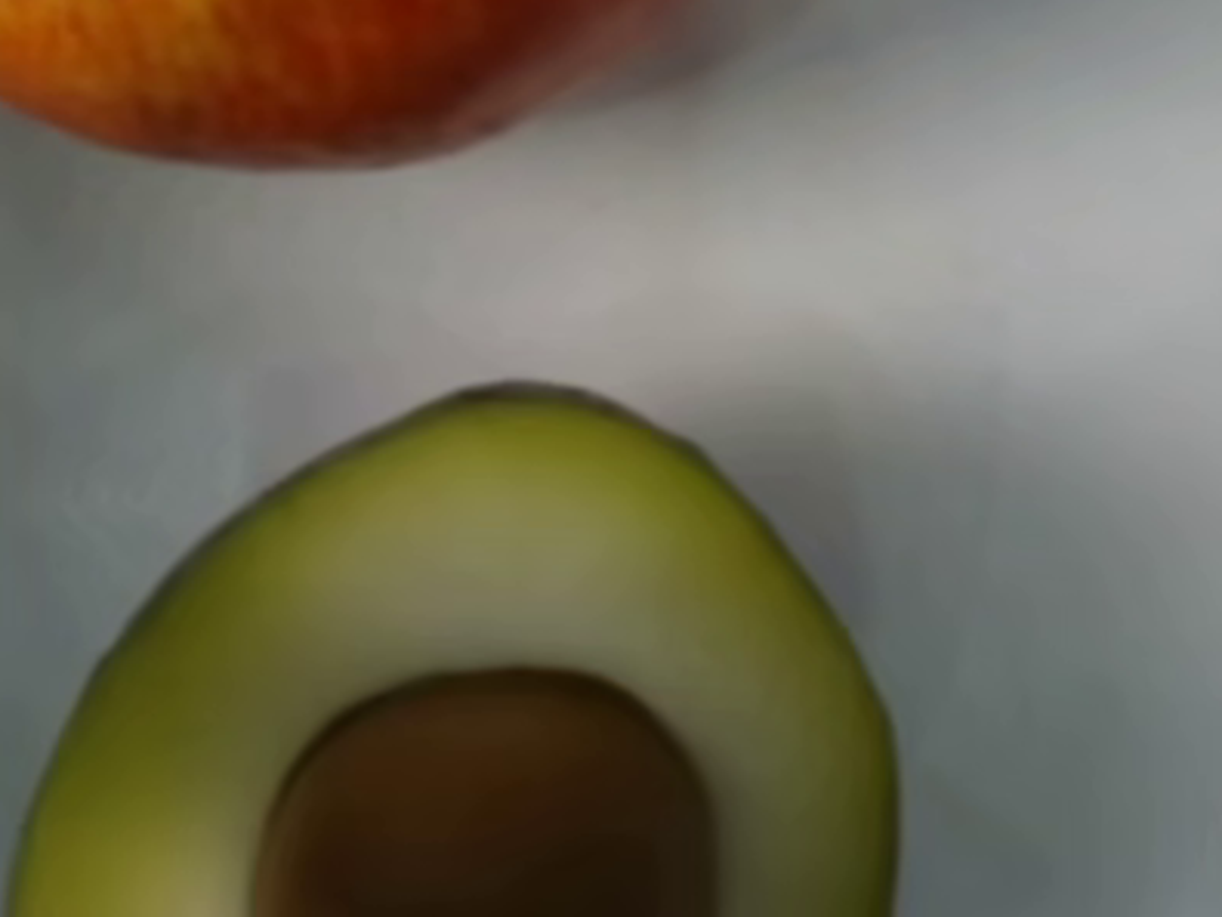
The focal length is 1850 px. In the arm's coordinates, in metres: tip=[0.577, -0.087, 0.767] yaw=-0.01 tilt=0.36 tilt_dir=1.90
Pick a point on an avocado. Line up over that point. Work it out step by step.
Avocado: at (470, 680)
Going straight down, the gripper lands at: (532, 627)
Error right in the picture: about -0.004 m
Error up in the picture: about -0.003 m
Picture right, in the arm's axes = (cos(yaw), sin(yaw)) = (cos(-0.01), sin(-0.01)) = (1.000, -0.010)
Picture up, in the arm's axes = (-sin(yaw), cos(yaw)) = (0.010, 1.000)
Move = error right * picture right + error up * picture up = -0.004 * (1.000, -0.010) + (-0.003) * (0.010, 1.000) = (-0.004, -0.003) m
Target = tip + move = (0.577, -0.087) + (-0.004, -0.003) = (0.573, -0.090) m
Distance to move = sqrt((-0.004)^2 + (-0.003)^2) = 0.005 m
Already lined up (within 0.02 m)? 0.005 < 0.02, so yes
